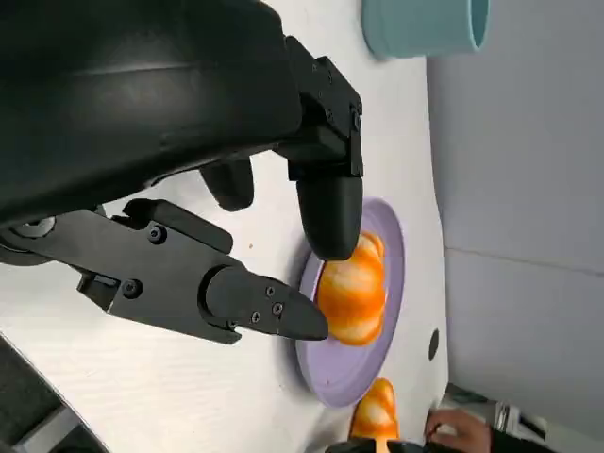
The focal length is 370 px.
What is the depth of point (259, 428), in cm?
28.1
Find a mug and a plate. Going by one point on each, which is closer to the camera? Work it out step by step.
Mug: pixel (401, 28), depth ≈ 31.1 cm
Plate: pixel (341, 372), depth ≈ 36.3 cm
Comparison: 31.1 < 36.3
Closer to the camera: mug
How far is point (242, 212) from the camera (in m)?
0.244
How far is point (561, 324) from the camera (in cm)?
57.0
